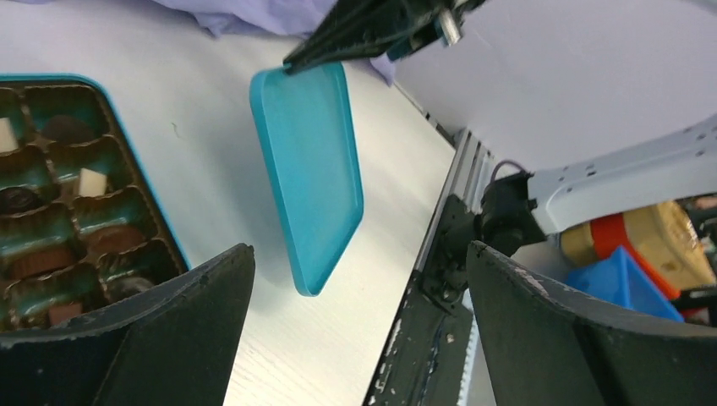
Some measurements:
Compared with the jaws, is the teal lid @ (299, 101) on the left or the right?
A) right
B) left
B
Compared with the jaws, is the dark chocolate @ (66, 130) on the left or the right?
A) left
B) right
A
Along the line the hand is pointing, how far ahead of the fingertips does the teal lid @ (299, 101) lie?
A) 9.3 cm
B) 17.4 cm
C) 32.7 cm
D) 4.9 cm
B
